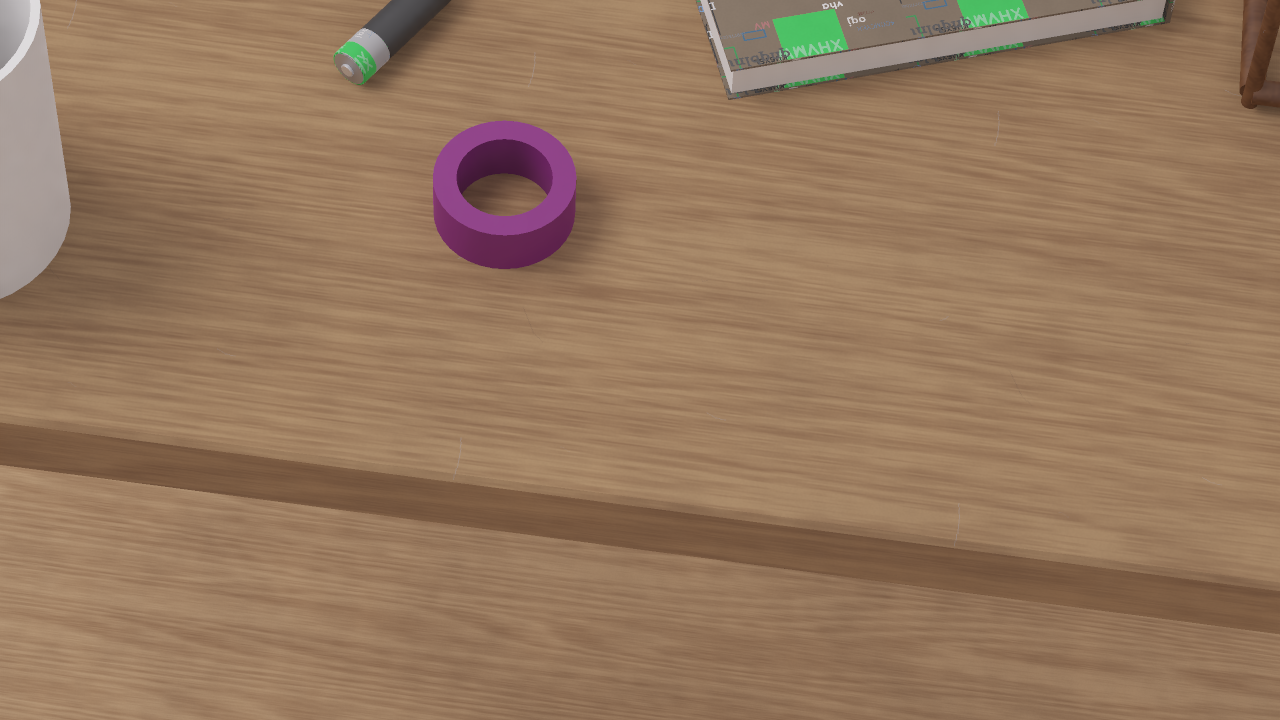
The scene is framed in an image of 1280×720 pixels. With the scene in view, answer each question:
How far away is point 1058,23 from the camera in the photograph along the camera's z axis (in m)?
1.30

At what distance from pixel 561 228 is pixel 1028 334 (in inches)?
6.23

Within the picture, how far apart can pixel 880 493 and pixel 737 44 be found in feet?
0.58

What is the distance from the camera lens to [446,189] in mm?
1240

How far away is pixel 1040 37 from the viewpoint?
51.46 inches

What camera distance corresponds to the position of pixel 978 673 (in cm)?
207.5

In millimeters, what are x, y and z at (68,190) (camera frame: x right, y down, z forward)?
(-191, -57, 1252)

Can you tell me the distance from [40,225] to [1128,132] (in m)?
0.37

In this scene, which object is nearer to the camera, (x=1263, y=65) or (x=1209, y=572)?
(x=1209, y=572)

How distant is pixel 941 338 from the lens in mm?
1236

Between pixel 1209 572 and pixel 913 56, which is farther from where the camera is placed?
pixel 913 56

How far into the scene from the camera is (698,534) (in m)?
1.21

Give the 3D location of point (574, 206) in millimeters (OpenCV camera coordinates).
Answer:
(-22, -51, 1250)

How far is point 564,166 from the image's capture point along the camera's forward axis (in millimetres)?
1247

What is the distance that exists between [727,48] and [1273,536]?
25.1cm

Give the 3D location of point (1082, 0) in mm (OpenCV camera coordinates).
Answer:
(153, -124, 1298)

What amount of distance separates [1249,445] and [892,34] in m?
0.19

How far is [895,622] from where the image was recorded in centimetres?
209.1

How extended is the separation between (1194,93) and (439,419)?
0.29m

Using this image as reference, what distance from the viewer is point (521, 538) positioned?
211.4 centimetres
